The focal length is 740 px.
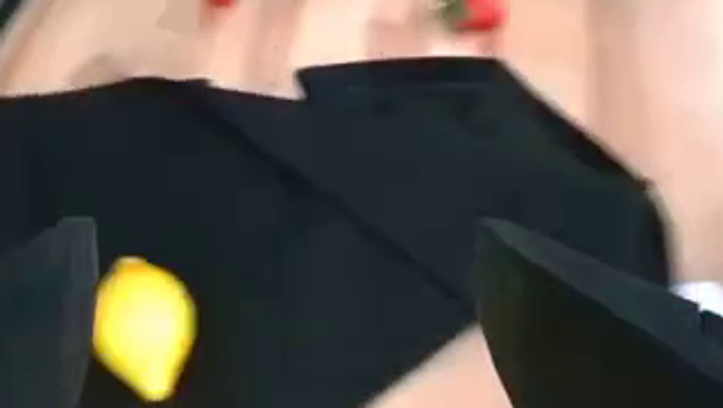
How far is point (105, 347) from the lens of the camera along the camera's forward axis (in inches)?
12.02

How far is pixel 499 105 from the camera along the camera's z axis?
397 millimetres

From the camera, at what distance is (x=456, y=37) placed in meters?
0.478

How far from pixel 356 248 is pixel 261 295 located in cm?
5.0

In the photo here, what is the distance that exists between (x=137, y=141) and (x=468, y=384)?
19.5 centimetres

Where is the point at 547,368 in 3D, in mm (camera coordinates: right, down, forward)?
(21, 19, 95)

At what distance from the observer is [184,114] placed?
0.377m

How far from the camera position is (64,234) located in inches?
3.62

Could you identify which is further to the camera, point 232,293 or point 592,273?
point 232,293

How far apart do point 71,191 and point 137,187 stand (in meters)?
0.033

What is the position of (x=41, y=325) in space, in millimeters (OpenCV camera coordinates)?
(-34, 13, 75)

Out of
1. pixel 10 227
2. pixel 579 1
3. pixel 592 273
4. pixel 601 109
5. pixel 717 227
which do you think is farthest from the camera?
pixel 579 1

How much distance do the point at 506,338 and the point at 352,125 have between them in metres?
0.282

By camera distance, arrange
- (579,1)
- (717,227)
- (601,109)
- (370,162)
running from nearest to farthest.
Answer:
(370,162)
(717,227)
(601,109)
(579,1)

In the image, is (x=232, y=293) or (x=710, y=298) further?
(x=710, y=298)

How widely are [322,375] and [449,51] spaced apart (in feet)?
0.760

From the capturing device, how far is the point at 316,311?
339 mm

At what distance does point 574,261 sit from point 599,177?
294 millimetres

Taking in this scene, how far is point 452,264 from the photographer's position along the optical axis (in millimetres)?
358

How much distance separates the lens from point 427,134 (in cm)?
38.2

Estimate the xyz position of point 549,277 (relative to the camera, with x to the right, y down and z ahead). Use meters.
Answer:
(0.021, 0.008, 0.093)

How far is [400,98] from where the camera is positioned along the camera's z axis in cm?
40.4

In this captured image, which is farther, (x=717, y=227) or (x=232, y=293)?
(x=717, y=227)
